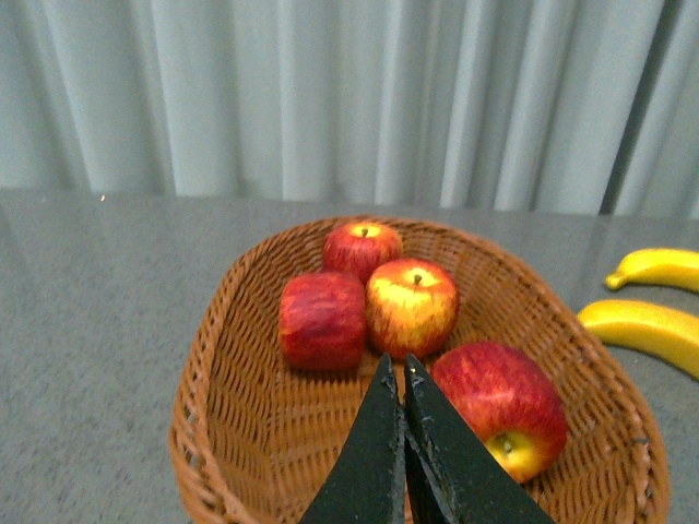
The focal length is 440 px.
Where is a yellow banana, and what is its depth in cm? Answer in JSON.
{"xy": [656, 330], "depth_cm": 35.1}
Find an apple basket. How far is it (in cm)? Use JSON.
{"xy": [260, 428], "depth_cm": 25.9}
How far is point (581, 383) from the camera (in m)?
0.252
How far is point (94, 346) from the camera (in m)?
0.351
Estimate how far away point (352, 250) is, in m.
0.351
